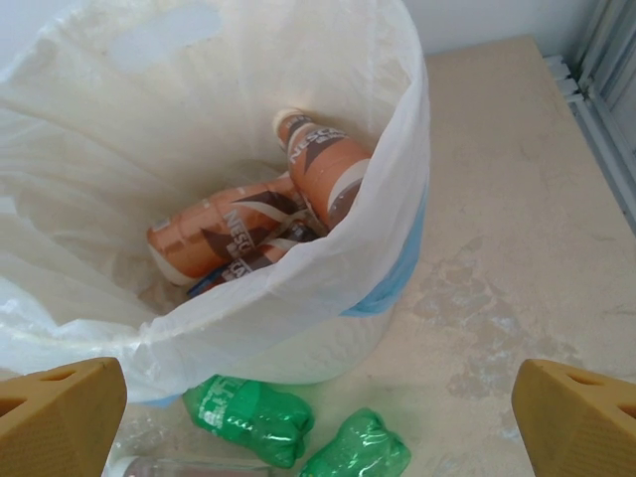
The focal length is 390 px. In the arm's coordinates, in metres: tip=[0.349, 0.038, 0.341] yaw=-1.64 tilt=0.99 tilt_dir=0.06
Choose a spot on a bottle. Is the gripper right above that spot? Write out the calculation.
Bottle: at (365, 449)
Spot straight below the gripper: (383, 431)
Gap right in the image ≈ -0.015 m
Gap up in the image ≈ -0.014 m
Image right, in the arm's axes = (cos(yaw), sin(yaw)) = (cos(-1.64), sin(-1.64)) = (-0.069, -0.998)
Image up, in the arm's axes = (-sin(yaw), cos(yaw)) = (0.998, -0.069)
Move = gap right · image right + gap up · image up = -0.015 · (-0.069, -0.998) + (-0.014) · (0.998, -0.069) = (-0.013, 0.016) m
Goal = tip + move = (0.349, 0.038) + (-0.013, 0.016) = (0.336, 0.054) m
Length of the move = √((-0.013)² + 0.016²) = 0.021 m
Lined up (within 0.02 m)? 0.021 ≥ 0.02, so no
